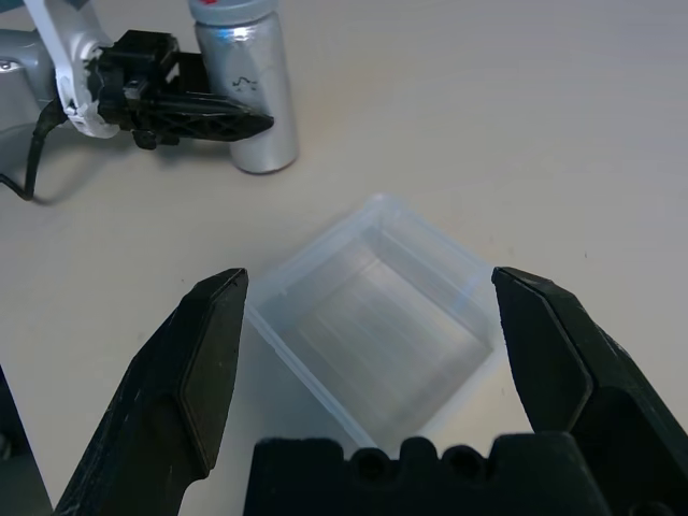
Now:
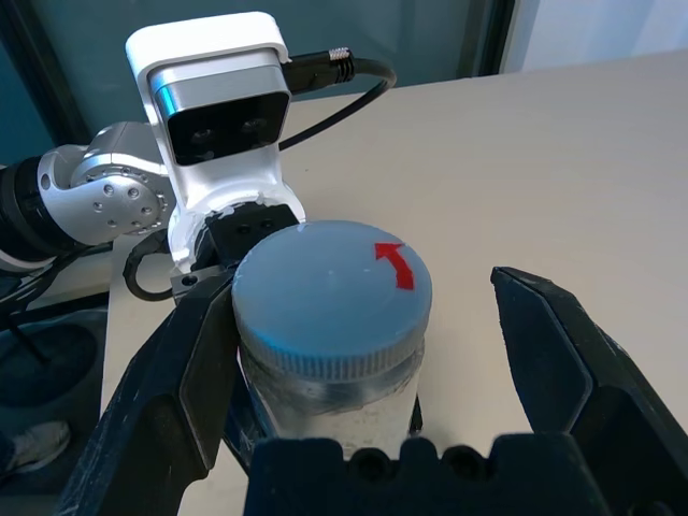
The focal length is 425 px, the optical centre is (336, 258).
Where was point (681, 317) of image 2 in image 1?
[538, 67]
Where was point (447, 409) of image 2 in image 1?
[357, 198]
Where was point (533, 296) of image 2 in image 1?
on the gripper
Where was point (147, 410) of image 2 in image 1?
on the gripper
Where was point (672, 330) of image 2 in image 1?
[534, 78]
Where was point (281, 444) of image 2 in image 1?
on the gripper
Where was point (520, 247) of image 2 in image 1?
[388, 53]
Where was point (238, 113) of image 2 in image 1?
out of view
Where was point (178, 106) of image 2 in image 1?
out of view
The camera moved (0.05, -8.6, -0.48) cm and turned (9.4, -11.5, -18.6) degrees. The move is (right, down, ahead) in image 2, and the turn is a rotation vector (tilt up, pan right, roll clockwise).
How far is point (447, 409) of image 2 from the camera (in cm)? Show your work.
In image 1: (357, 198)
Lens distortion: small
With the camera's turn undone = (357, 198) rotated by (-9.4, 11.5, 18.6) degrees = (450, 290)
Parallax in y = 290 − 409 = -119 px
Pixels from centre = 290 − 258 = 32 px
Depth = (focal length × move down − pixels from centre × move ahead) / parallax = (425 × (-8.6) − 32 × (-0.48)) / (-119) = (-3655 − (-15.36)) / (-119) = -3639.64 / (-119) = 30.6 cm
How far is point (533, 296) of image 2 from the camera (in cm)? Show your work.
In image 1: it moves with the camera, so can't triangulate
Estimated depth ≈ 9.9 cm
